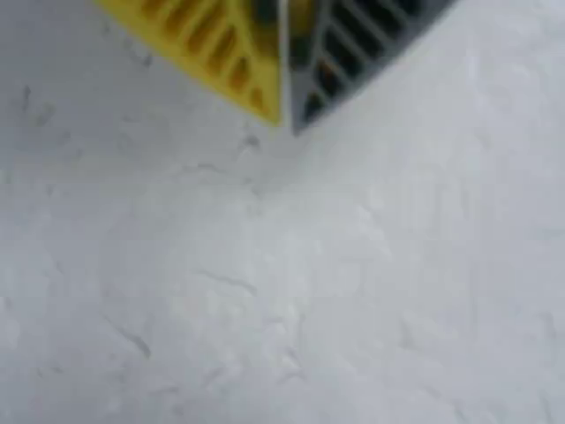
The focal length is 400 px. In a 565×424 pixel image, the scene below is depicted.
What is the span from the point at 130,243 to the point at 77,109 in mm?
61

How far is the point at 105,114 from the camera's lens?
16.6 cm

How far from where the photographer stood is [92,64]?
0.171 m

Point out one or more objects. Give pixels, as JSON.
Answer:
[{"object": "white sheet", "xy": [309, 292]}]

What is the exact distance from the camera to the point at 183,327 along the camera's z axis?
0.485ft

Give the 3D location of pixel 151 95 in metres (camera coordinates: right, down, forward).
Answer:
(-0.051, -0.046, 0.168)

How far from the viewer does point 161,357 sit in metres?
0.145

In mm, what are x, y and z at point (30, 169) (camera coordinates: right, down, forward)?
(-96, -15, 160)

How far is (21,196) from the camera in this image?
15.8cm

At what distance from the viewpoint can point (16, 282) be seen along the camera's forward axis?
0.493 feet

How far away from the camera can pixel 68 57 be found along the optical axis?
0.562ft

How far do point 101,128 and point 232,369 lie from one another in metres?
0.108

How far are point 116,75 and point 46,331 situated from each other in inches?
4.12

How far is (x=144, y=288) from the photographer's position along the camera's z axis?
15.1 centimetres

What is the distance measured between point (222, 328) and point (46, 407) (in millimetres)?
66
